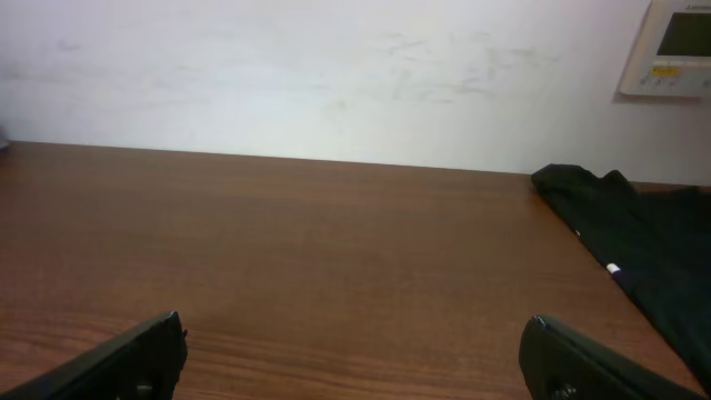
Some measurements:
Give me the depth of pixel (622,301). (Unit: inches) 14 inches
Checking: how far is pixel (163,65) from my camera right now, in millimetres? 590 millimetres
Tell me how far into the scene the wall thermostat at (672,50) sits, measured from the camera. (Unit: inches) 20 inches
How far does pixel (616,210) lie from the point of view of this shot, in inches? 18 inches
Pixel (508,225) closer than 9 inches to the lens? no
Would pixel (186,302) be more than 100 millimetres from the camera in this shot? yes
